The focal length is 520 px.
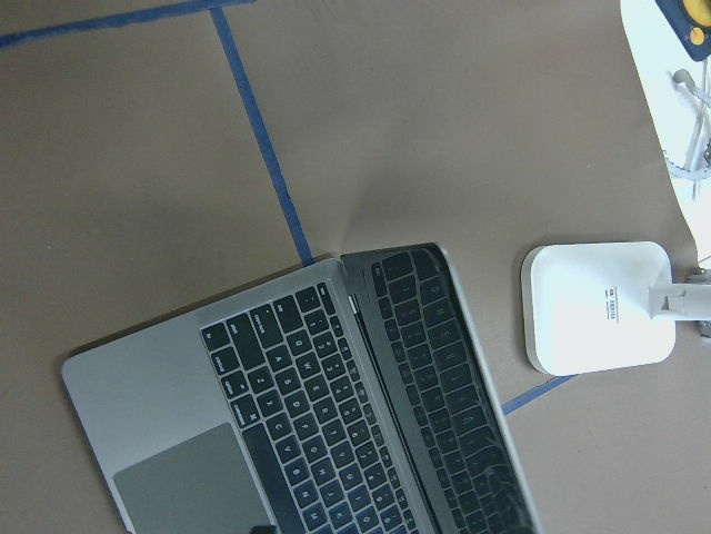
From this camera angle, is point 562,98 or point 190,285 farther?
point 562,98

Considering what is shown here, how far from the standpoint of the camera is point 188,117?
38.7cm

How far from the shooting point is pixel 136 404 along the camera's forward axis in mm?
363

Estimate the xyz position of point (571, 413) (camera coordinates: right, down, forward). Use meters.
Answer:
(0.206, 0.137, 0.493)

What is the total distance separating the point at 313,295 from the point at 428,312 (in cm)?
16.4

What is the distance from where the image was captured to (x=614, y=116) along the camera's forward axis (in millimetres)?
525

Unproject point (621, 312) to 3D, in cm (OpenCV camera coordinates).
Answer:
(25.3, 4.0, 49.2)

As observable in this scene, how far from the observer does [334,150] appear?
425mm

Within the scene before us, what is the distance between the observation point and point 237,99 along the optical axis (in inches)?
15.73

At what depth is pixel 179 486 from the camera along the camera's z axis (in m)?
0.370

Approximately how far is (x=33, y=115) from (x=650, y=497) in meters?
0.642

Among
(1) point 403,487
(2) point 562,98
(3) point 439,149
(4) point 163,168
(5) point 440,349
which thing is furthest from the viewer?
(2) point 562,98

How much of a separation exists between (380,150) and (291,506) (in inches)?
11.56

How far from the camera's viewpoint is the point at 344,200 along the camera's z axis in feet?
1.398

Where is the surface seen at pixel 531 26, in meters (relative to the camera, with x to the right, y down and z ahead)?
(0.168, -0.234, 0.495)

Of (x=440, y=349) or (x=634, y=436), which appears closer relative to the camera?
(x=440, y=349)

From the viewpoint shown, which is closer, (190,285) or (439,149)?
(190,285)

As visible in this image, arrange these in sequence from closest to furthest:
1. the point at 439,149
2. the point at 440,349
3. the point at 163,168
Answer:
the point at 440,349 < the point at 163,168 < the point at 439,149

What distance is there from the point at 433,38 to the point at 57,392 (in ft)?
1.351

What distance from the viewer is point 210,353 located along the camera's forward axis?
1.252 ft

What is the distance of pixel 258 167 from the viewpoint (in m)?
0.403

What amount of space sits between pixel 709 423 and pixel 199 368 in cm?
53.3

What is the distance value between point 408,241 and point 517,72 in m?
0.199
